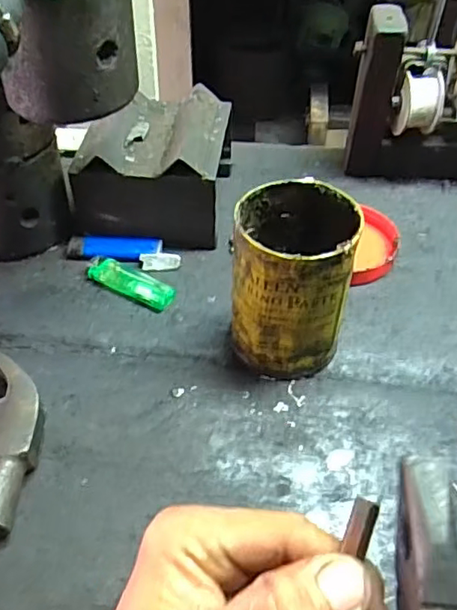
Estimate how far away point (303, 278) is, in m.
0.353
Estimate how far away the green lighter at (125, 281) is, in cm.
47.2
